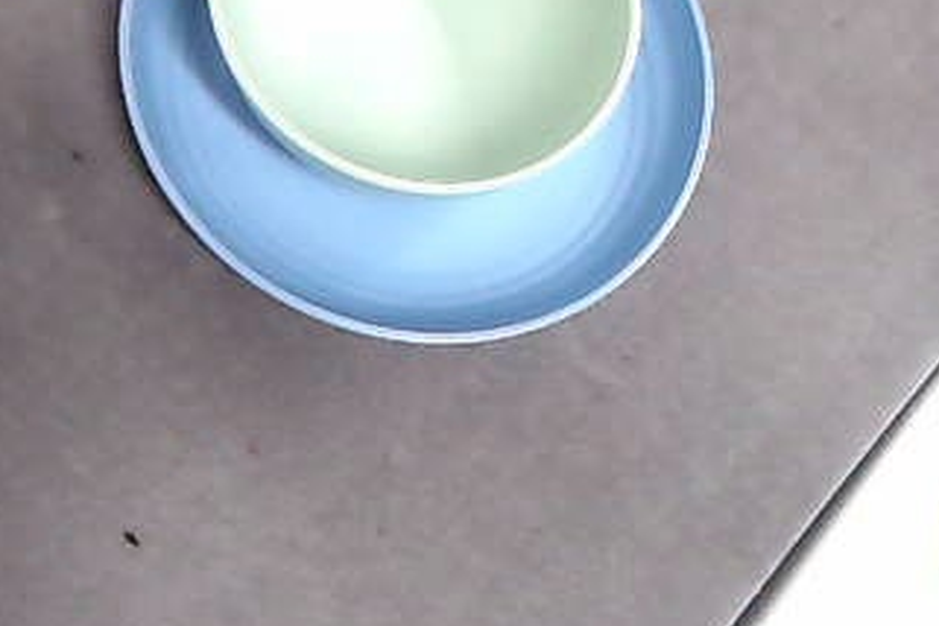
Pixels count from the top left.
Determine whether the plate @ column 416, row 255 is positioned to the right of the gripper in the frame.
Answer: No
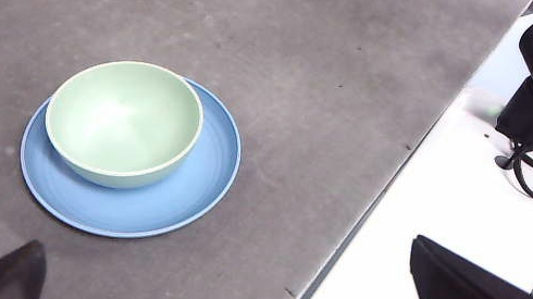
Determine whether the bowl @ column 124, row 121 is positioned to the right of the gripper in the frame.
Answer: No
